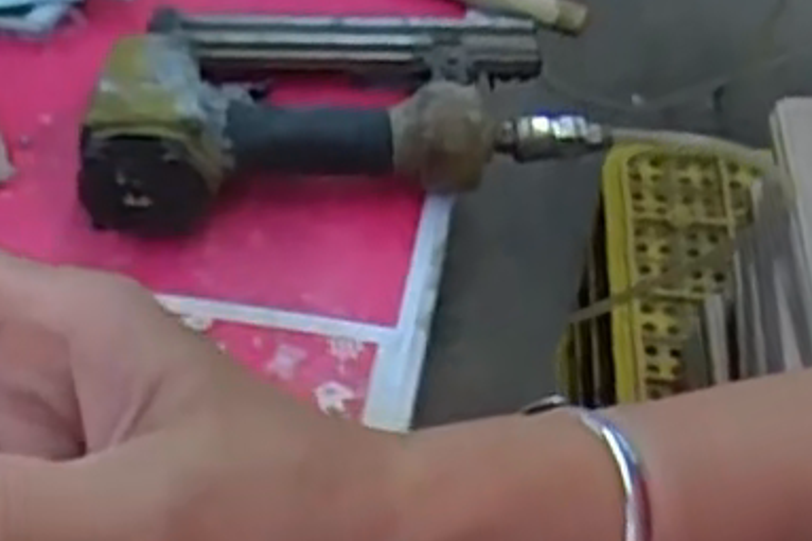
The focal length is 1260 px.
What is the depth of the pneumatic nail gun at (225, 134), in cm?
64.9
